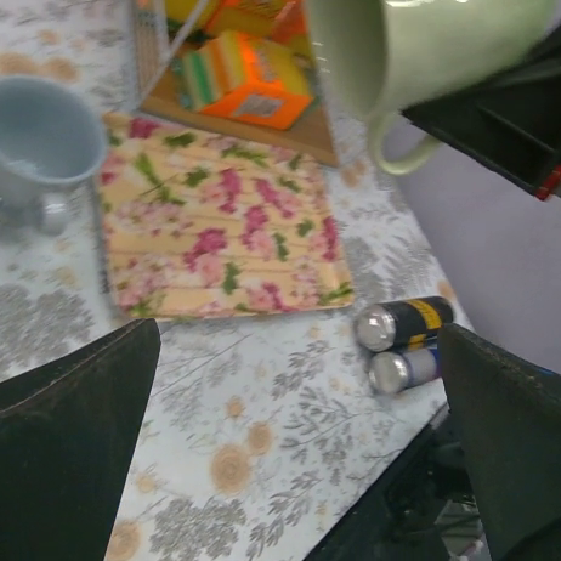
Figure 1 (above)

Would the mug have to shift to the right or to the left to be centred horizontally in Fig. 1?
Right
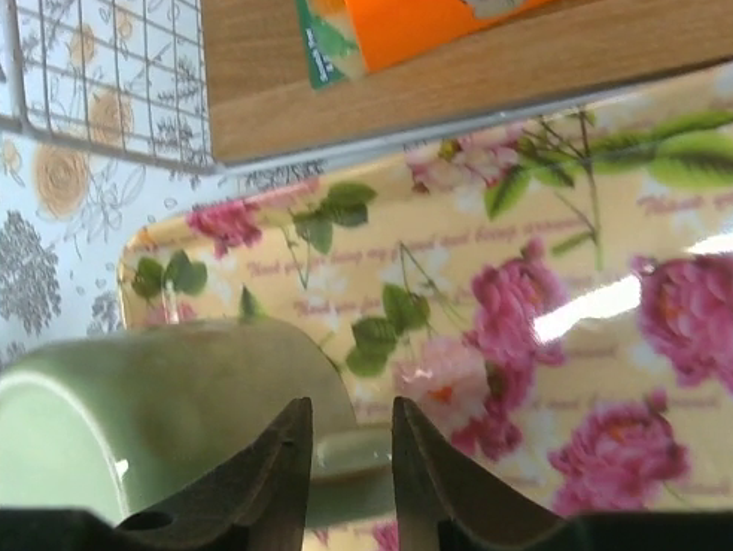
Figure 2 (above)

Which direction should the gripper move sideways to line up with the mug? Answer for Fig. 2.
Left
